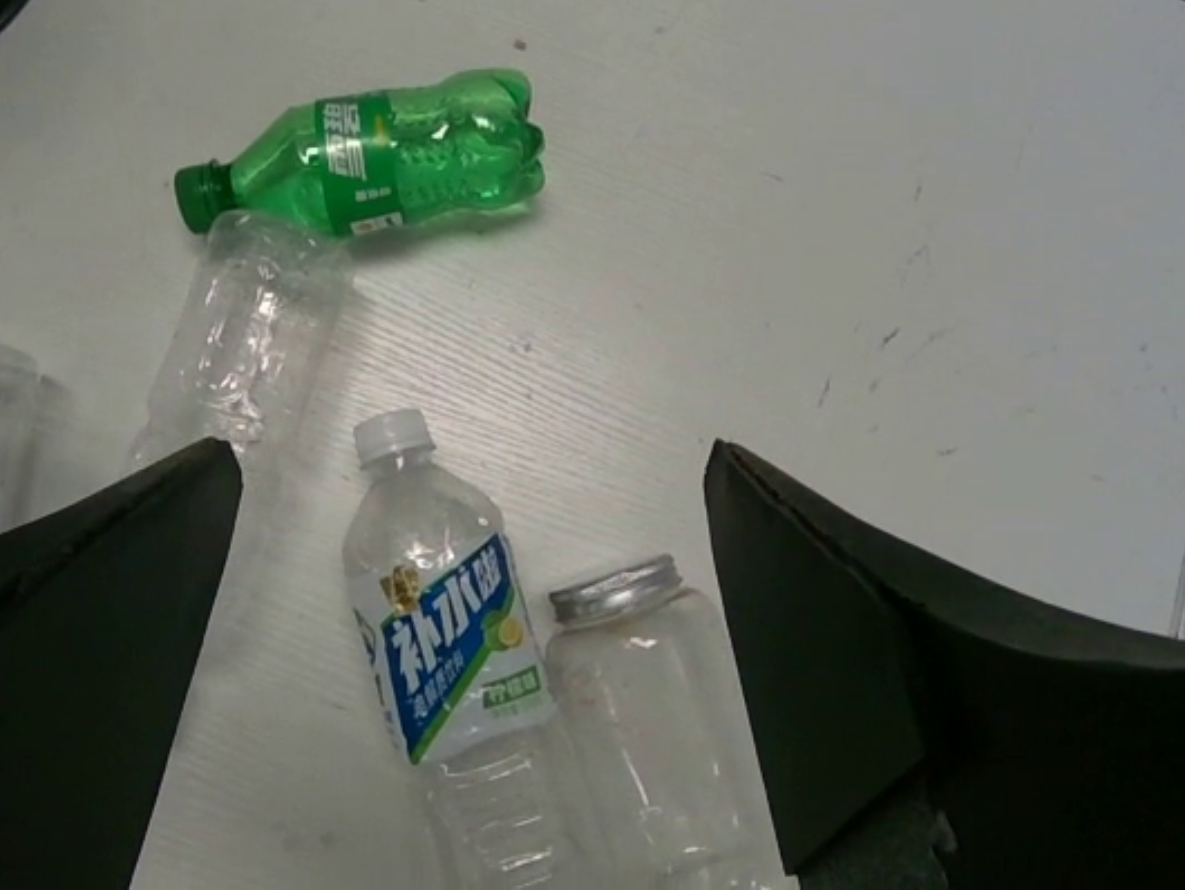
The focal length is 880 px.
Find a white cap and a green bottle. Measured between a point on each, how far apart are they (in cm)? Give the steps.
White cap: pixel (390, 432), depth ≈ 35.3 cm
Green bottle: pixel (345, 164), depth ≈ 36.4 cm
Offset in the image plane ≈ 11.2 cm
Depth offset = 36.4 - 35.3 = 1.1 cm
Straight-line distance = √(offset in the image plane² + depth offset²) = √(11.2² + 1.1²) = 11.3 cm
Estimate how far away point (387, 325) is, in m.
0.41
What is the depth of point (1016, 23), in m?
0.47
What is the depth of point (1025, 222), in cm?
44.4
